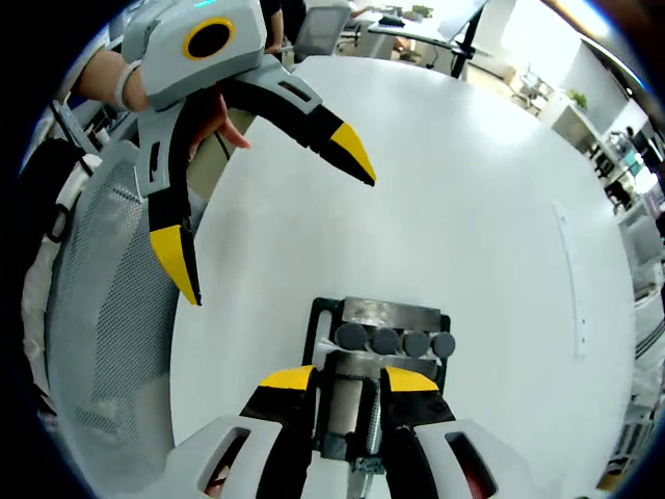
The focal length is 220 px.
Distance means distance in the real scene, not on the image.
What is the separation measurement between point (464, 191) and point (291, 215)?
0.235 metres

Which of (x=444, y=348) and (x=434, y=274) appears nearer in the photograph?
(x=444, y=348)

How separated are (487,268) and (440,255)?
0.069 m

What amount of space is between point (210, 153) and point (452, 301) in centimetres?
166.1

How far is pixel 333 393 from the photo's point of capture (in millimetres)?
161

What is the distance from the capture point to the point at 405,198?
0.833 ft

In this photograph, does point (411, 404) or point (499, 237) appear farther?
point (499, 237)

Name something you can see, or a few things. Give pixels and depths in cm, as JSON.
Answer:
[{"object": "dark rubber stopper", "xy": [384, 341], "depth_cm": 14.0}]

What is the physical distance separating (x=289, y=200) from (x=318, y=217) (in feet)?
0.144

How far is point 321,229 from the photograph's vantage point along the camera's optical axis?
237 mm

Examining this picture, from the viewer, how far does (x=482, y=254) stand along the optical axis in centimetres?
23.2

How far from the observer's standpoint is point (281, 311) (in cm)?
20.7

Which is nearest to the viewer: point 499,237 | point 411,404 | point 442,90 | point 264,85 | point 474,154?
point 411,404

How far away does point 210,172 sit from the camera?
1.147 meters

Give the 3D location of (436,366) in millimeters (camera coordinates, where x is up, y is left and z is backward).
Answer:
(-83, -77, -153)

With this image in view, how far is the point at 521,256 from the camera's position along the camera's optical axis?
233mm

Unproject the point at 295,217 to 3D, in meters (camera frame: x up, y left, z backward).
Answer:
(0.051, 0.052, -0.241)

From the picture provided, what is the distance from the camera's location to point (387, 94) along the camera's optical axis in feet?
1.133
